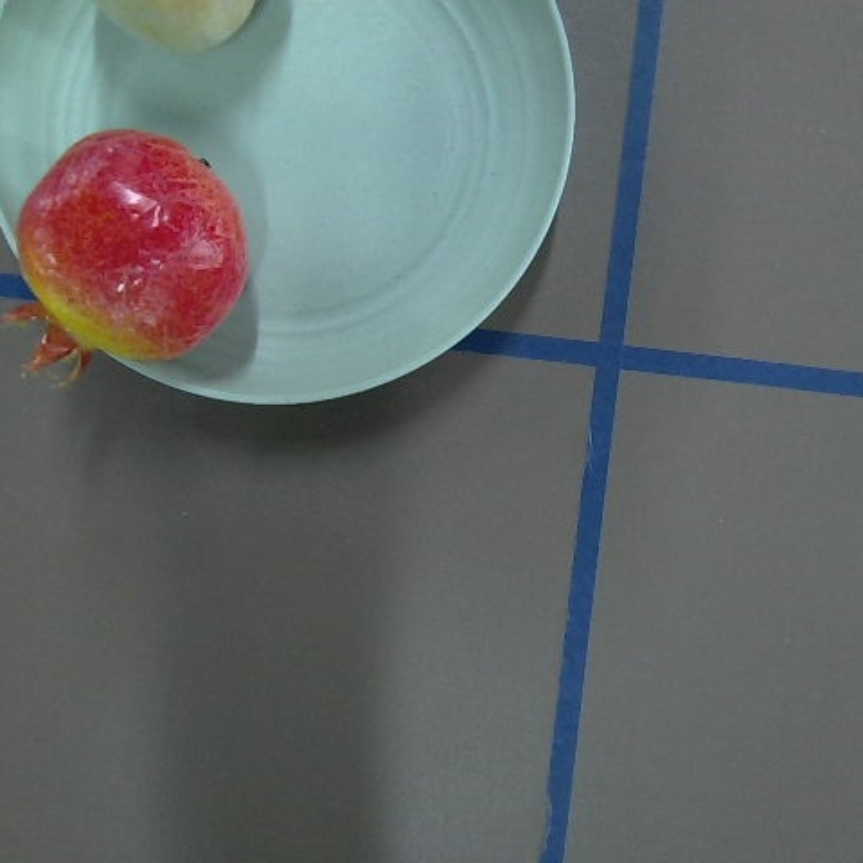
### Is it true that the pomegranate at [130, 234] is anywhere but the right half of the image?
yes

### Pushing it away from the image centre, which direction does the pomegranate go: left or right?
left

